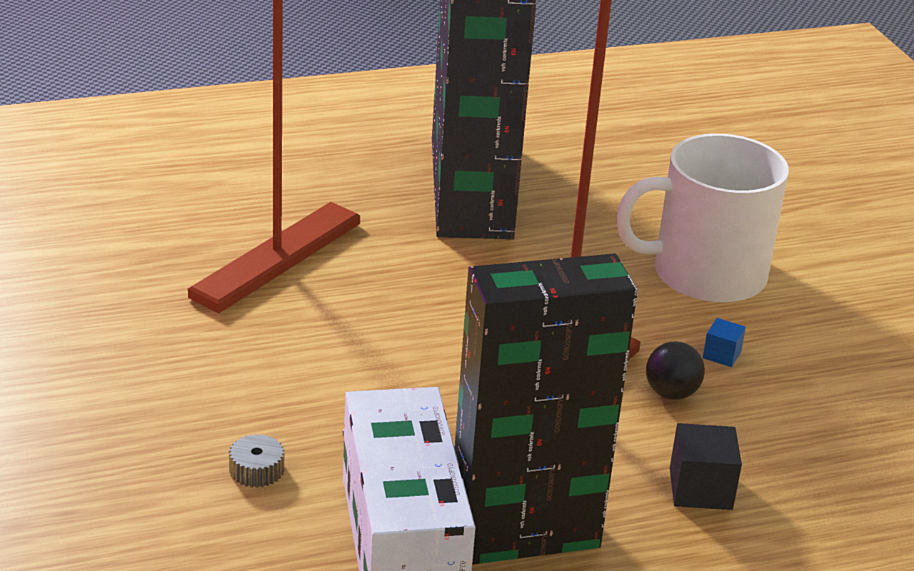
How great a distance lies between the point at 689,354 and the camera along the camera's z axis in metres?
1.17

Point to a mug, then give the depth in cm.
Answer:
(712, 221), 125.1 cm

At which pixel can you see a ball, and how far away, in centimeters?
[675, 370], 116.0 centimeters

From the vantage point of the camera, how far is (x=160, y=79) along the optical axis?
309.6 cm

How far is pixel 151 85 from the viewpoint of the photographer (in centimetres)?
307.7

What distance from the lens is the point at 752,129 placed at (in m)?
1.51

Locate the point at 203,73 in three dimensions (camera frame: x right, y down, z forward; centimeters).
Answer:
(-45.7, -38.1, 312.4)

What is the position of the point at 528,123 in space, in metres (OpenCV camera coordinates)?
(0.061, -0.140, 1.498)

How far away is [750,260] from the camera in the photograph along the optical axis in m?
1.27

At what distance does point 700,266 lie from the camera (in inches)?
50.15

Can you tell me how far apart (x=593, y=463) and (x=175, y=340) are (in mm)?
342

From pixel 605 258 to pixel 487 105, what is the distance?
330mm

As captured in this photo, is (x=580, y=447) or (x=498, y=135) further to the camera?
(x=498, y=135)

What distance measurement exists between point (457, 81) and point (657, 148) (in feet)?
0.90

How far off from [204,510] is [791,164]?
0.64 m

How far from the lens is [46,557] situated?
3.352 feet

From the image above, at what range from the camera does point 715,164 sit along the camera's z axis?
1317mm

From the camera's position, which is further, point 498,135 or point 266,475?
point 498,135

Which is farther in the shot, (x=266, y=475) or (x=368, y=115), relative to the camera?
(x=368, y=115)
